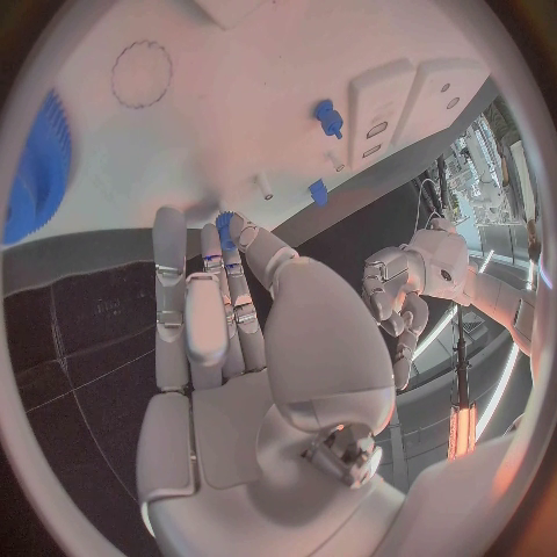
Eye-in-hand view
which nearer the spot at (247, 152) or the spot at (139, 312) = spot at (247, 152)
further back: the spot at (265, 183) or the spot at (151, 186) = spot at (265, 183)
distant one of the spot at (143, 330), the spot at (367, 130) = spot at (143, 330)
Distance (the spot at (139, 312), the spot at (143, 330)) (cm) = 5.3
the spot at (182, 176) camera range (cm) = 8.1
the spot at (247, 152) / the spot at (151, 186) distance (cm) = 6.4
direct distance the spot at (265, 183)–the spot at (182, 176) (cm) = 6.6
